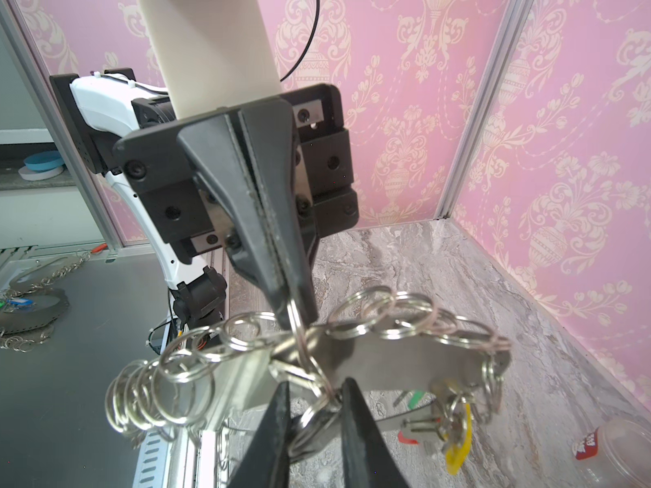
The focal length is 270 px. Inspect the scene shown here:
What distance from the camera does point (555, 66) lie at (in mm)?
607

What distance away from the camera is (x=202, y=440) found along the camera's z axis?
430 mm

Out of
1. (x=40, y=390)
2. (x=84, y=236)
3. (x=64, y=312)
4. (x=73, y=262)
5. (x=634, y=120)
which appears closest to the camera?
(x=40, y=390)

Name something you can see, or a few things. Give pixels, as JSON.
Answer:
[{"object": "keyring", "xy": [305, 334]}]

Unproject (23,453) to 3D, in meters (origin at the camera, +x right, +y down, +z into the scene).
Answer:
(-0.450, 0.291, 0.398)

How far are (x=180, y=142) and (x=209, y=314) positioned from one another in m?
0.449

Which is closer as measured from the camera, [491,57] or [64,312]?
[64,312]

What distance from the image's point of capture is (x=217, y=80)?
12.0cm

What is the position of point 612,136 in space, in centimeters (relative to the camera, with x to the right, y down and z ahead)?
(53.7, -18.9, 53.0)

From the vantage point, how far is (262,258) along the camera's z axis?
0.071 meters

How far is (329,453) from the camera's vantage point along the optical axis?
42.9cm

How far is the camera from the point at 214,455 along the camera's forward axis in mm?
416

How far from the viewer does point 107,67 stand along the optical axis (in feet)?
1.736

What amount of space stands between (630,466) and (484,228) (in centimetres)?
56.1

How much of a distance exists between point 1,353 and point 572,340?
1.143 meters

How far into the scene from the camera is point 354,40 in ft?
2.013

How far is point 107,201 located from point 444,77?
35.76 inches

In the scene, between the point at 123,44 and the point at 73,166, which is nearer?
the point at 123,44
